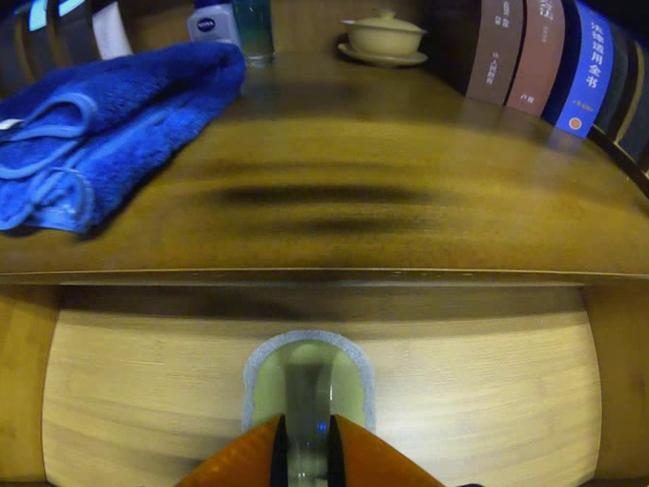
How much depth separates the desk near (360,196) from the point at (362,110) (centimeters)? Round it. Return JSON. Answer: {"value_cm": 5}
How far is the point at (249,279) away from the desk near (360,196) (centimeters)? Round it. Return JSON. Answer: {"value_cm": 6}
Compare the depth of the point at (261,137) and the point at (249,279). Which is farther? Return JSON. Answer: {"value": "point at (261,137)"}
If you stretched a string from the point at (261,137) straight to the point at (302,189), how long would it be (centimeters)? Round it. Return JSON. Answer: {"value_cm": 5}
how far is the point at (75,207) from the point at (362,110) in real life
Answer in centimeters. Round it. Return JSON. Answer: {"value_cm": 16}
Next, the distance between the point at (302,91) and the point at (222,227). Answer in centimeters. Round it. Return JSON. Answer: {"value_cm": 15}
